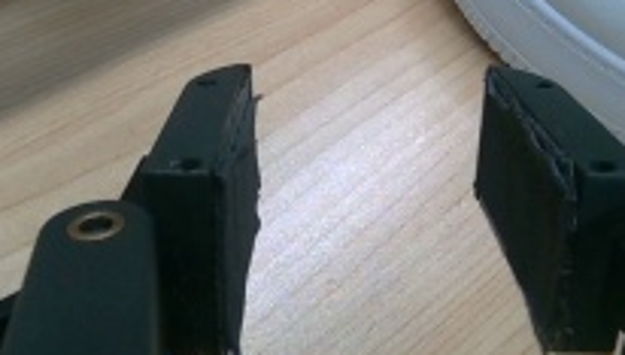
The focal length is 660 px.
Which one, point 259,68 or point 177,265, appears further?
point 259,68

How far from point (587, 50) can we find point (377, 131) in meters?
0.073

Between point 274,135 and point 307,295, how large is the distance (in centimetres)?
5.2

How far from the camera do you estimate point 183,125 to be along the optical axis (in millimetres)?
91

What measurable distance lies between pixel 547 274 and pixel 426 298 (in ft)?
0.328

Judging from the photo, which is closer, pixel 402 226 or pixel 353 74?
pixel 402 226

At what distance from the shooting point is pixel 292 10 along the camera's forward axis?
23.1cm

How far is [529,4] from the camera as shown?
0.211 metres

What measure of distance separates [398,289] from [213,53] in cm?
9.6

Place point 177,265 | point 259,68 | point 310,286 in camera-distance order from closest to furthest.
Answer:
point 177,265 → point 310,286 → point 259,68

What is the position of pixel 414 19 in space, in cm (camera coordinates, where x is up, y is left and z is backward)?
(5.8, -3.8, -23.9)

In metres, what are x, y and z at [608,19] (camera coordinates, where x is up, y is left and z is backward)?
(0.049, -0.093, -0.200)

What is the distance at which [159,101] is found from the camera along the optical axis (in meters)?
0.202

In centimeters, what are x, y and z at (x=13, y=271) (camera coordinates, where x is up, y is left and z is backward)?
(-2.3, 7.5, -16.9)

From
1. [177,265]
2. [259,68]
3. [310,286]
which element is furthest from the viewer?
[259,68]

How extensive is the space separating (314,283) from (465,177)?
6.1 centimetres

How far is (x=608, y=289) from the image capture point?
8.3 centimetres

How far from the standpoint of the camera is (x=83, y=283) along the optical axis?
0.223 feet

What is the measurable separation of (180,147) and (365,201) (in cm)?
11.7

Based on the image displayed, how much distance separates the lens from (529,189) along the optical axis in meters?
0.092

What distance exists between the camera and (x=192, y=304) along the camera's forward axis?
0.085 meters

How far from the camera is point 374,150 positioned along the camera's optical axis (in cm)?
20.7

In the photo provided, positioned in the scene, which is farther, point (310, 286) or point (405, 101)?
point (405, 101)
